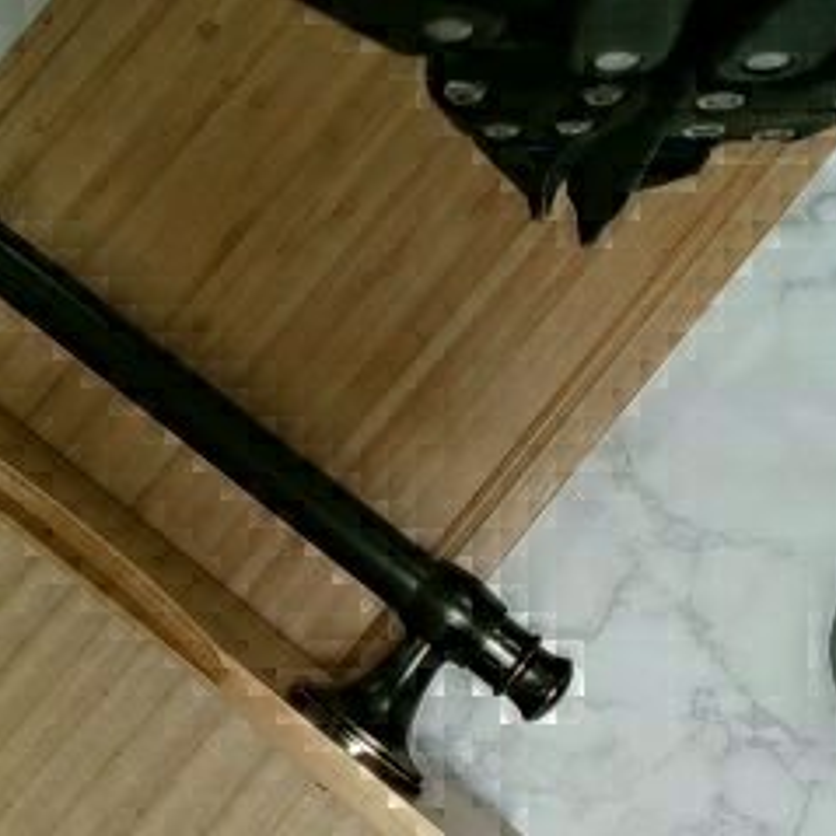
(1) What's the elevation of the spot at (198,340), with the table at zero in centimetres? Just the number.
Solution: 1.7
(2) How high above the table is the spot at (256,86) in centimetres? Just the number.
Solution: 1.7
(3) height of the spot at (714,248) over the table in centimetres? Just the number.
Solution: 1.7
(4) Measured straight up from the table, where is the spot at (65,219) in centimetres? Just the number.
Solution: 1.8
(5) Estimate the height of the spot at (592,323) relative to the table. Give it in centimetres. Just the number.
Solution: 1.7
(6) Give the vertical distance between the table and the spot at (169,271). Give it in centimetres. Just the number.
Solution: 1.7
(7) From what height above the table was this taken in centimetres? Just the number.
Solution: 45.1
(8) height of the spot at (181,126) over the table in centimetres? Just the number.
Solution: 1.7
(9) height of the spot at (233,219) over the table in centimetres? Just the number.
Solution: 1.7
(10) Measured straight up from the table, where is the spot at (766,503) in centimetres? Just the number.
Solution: 0.0
